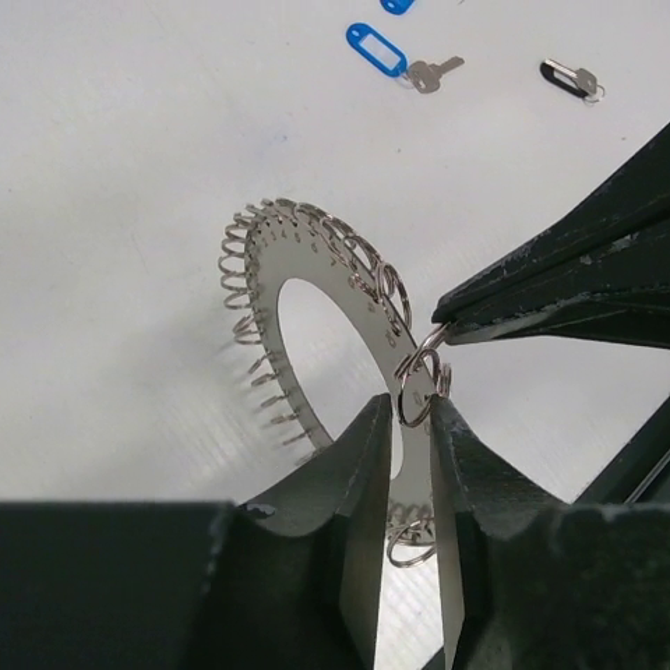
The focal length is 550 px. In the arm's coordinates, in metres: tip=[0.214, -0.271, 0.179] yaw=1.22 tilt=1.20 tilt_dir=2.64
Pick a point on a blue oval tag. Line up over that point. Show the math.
Blue oval tag: pixel (380, 50)
Going straight down, the gripper lands at: (301, 456)
Error right in the picture ≈ 0.038 m
Error up in the picture ≈ 0.282 m
Picture right, in the arm's axes = (cos(yaw), sin(yaw)) = (cos(1.22), sin(1.22)) = (0.344, 0.939)
Picture up, in the arm's axes = (-sin(yaw), cos(yaw)) = (-0.939, 0.344)
Move = error right * picture right + error up * picture up = 0.038 * (0.344, 0.939) + 0.282 * (-0.939, 0.344) = (-0.252, 0.133) m
Target = tip + move = (0.214, -0.271) + (-0.252, 0.133) = (-0.038, -0.138) m
Length of the move = sqrt((-0.252)^2 + 0.133^2) = 0.285 m
Lined up already (within 0.02 m)? 0.285 >= 0.02, so no
